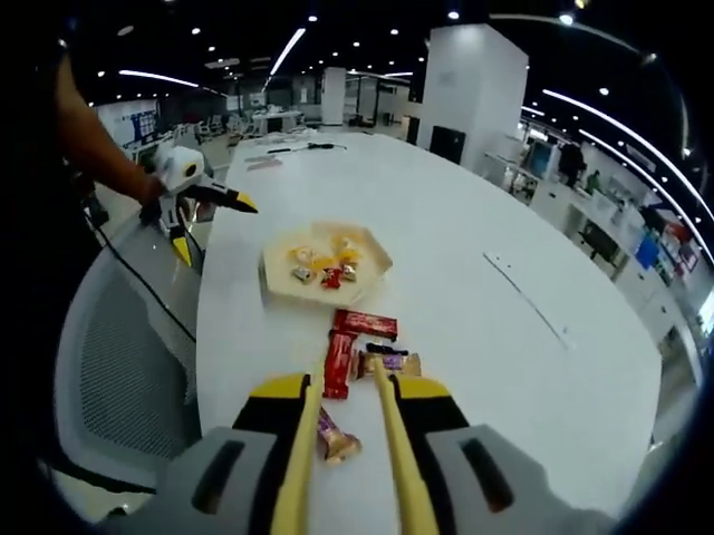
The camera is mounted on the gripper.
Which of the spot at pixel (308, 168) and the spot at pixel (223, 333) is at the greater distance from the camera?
the spot at pixel (308, 168)
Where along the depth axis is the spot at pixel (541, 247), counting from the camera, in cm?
54.5 centimetres
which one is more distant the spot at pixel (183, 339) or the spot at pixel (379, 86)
the spot at pixel (379, 86)
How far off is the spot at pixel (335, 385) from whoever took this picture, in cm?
24.0 centimetres
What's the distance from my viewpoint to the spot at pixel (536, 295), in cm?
38.5 centimetres
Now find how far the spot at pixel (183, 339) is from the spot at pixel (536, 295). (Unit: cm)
64.7 centimetres
